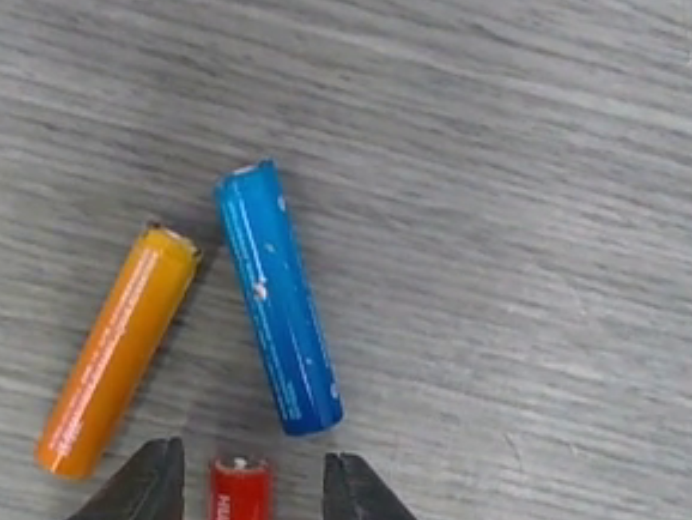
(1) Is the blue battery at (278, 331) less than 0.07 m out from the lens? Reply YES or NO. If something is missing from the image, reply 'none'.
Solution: NO.
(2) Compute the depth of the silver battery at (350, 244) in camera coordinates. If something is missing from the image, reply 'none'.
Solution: none
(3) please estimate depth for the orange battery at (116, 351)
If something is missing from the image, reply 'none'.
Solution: 0.141 m.
